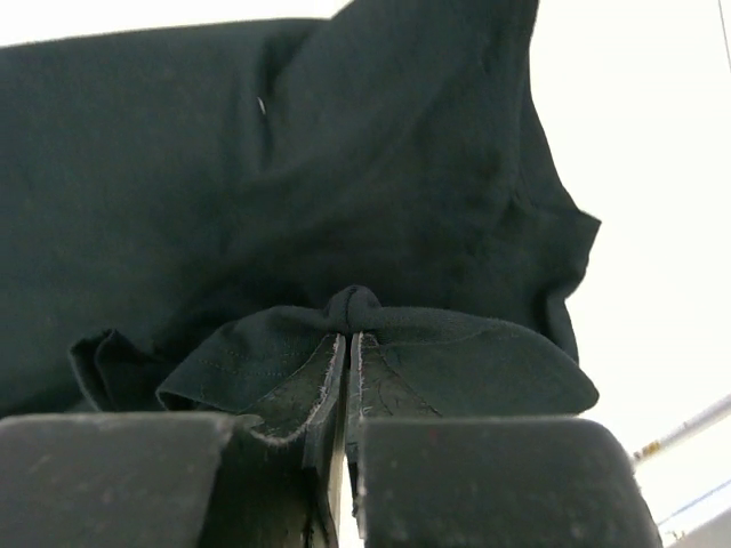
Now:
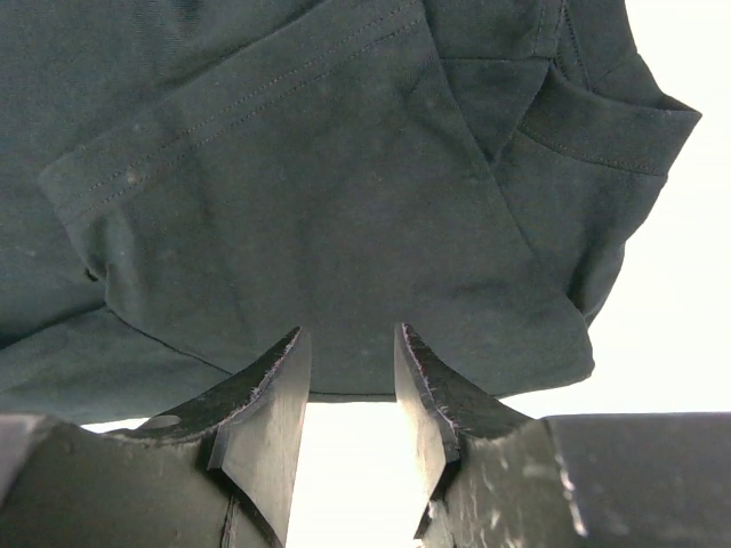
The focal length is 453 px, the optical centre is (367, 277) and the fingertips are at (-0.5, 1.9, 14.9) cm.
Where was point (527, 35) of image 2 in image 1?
[496, 176]
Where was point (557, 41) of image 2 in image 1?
[515, 180]
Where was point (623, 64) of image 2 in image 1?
[552, 192]
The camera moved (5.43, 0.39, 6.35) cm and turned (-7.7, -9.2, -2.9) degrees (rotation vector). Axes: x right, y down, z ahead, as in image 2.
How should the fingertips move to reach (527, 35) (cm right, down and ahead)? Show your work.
Same point in image 1: (496, 176)
Lens distortion: small
With the camera's turn undone = (496, 176) rotated by (7.7, 9.2, 2.9) degrees = (594, 110)
Parallax in y = 110 - 35 = 75 px
Pixels from centre = 110 - 277 = -167 px
Depth = (focal length * move down - pixels from centre * move ahead) / parallax = (453 * 0.39 - (-167) * 6.35) / 75 = (176.67 - (-1060.45)) / 75 = 1237.12 / 75 = 16.5 cm
Right of the camera = (x - centre x) * depth / focal length = (527 - 367) * 16.5 / 453 = 5.8 cm
Down from the camera = (y - centre y) * depth / focal length = (35 - 277) * 16.5 / 453 = -8.8 cm
From the fingertips = (right, down, depth) - fingertips = (5.8, -8.8, 16.5) - (-0.5, 1.9, 14.9) = (6.3, -10.7, 1.6) cm
Would closing now pinch that exact spot? no
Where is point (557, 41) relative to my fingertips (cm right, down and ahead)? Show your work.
Same point in image 1: (515, 180)
Lens distortion: small
With the camera's turn undone = (515, 180) rotated by (7.7, 9.2, 2.9) degrees = (616, 115)
Parallax in y = 115 - 41 = 74 px
Pixels from centre = 115 - 277 = -162 px
Depth = (focal length * move down - pixels from centre * move ahead) / parallax = (453 * 0.39 - (-162) * 6.35) / 74 = (176.67 - (-1028.7)) / 74 = 1205.37 / 74 = 16.3 cm
Right of the camera ≈ 7.0 cm
Down from the camera ≈ -8.6 cm
From the fingertips = (right, down, depth) - fingertips = (7.0, -8.6, 16.3) - (-0.5, 1.9, 14.9) = (7.5, -10.5, 1.4) cm
Would closing now pinch that exact spot? no
